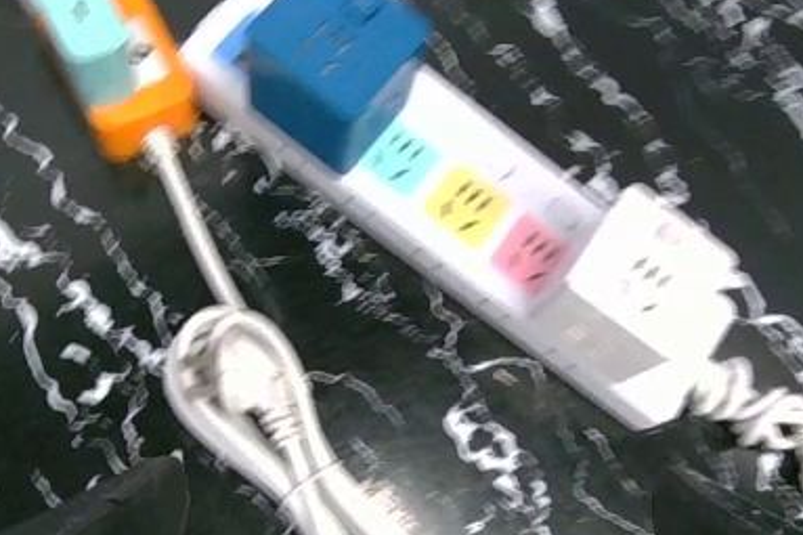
How far off is the white power strip from the hand's fingertips? In cm, please. Tell me briefly.
Answer: 27.5 centimeters in a straight line.
Question for the scene: gripper goes 10 centimeters ahead in its facing direction — is the orange-and-white plug at <101, 17> still beyond it?
Answer: Yes.
Let me know the depth of the blue plug at <338, 47>. In cm, please. Tell me briefly.
Answer: Estimated at 34.0 centimeters.
Based on this wrist cam shot, is the blue plug at <338, 47> left of where the TCP is now?
Answer: Yes.
